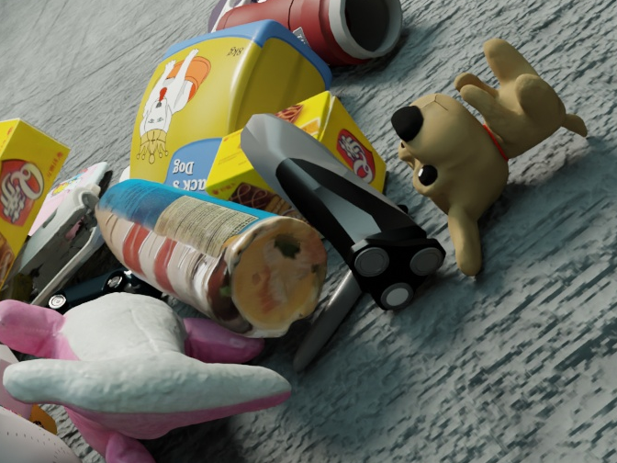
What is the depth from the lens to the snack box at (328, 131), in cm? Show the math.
Edges: (205, 189), (373, 147)
Actual size across the view ≈ 13.0 cm
Apparent size = sqrt((373 - 205)^2 + (189 - 147)^2) = 173 px
Focal length ≈ 840 px
Depth = focal length * actual size / apparent size = 840 * 13.0 / 173 = 63.1 cm
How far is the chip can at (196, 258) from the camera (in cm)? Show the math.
Edges: (95, 216), (326, 277)
Actual size across the view ≈ 17.0 cm
Apparent size = sqrt((326 - 95)^2 + (277 - 216)^2) = 239 px
Depth = focal length * actual size / apparent size = 840 * 17.0 / 239 = 59.7 cm
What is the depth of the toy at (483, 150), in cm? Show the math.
Edges: (454, 252), (586, 127)
Actual size across the view ≈ 11.3 cm
Apparent size = sqrt((586 - 454)^2 + (252 - 127)^2) = 182 px
Depth = focal length * actual size / apparent size = 840 * 11.3 / 182 = 52.2 cm
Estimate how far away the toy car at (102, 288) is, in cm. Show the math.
Edges: (46, 306), (157, 290)
Actual size across the view ≈ 9.7 cm
Apparent size = sqrt((157 - 46)^2 + (306 - 290)^2) = 112 px
Depth = focal length * actual size / apparent size = 840 * 9.7 / 112 = 72.7 cm
